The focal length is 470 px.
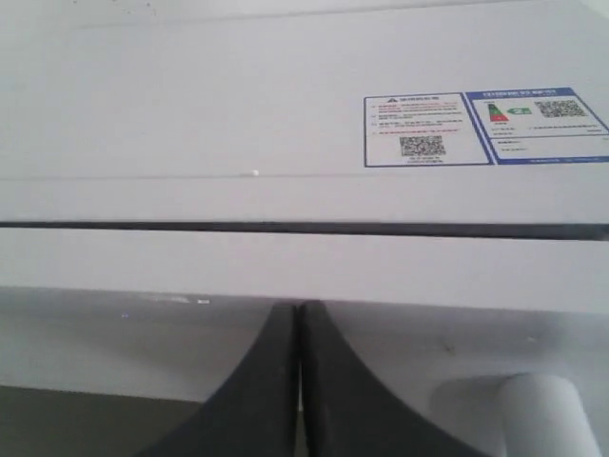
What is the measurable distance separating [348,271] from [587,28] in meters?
0.248

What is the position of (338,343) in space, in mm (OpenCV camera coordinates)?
(7, 27, 93)

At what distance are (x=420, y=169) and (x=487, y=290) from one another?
0.063m

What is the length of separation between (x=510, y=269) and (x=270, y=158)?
99 mm

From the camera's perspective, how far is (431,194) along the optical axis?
155 mm

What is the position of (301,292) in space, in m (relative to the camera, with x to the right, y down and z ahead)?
(0.000, 0.022, 0.120)

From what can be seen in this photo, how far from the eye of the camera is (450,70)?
0.242m

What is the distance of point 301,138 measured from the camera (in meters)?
0.195

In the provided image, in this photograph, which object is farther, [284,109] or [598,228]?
[284,109]

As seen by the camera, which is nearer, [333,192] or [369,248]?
[369,248]

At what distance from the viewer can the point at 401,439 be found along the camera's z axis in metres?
0.062

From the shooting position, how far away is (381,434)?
6.4cm

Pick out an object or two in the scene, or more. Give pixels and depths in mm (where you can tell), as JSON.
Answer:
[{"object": "white bar handle", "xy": [542, 409]}, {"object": "sticker", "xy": [481, 128], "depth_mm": 189}]

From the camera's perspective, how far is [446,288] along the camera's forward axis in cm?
11.6

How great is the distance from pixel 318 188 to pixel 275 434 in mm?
108

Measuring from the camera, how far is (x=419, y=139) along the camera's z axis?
0.610ft

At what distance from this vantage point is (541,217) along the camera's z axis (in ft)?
0.463

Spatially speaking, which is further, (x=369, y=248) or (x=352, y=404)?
(x=369, y=248)
